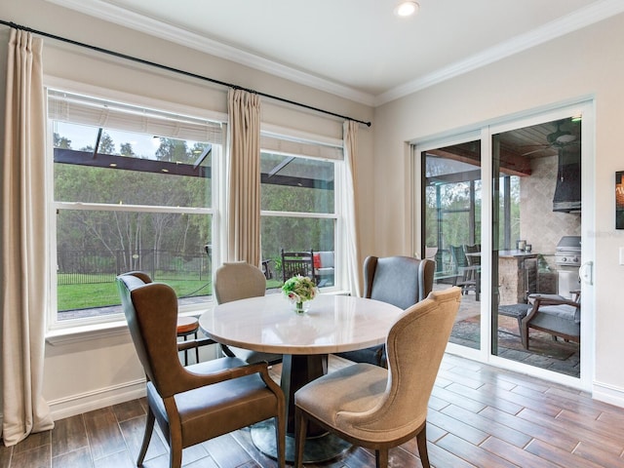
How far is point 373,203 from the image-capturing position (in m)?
4.36

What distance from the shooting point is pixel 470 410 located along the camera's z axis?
247 cm

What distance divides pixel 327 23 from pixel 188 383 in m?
2.67

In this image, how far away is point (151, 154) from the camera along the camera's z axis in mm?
2920

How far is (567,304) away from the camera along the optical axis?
291 centimetres

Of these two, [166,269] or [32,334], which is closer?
[32,334]

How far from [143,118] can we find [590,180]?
3480 millimetres

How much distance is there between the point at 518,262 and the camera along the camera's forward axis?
3.22 meters

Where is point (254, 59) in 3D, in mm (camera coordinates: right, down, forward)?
(-527, -1607, 3268)

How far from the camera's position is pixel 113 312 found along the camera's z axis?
2.76m

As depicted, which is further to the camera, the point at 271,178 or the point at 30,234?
the point at 271,178

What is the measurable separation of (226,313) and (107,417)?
118 centimetres

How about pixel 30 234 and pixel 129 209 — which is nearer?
pixel 30 234

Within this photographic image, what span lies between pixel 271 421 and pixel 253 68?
9.75 ft

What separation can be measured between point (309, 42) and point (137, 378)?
3.07m

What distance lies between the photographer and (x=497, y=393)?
2.74 meters

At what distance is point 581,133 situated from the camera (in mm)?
2785

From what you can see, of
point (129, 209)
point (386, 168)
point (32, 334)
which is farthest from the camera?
point (386, 168)

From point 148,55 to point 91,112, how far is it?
65cm

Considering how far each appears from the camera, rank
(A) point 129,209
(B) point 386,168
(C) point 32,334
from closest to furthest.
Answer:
1. (C) point 32,334
2. (A) point 129,209
3. (B) point 386,168

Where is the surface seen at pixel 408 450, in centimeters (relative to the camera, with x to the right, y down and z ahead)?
(55, 124, 202)

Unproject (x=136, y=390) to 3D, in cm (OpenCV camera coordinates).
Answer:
(-135, 120, 271)

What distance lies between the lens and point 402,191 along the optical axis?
13.2 ft
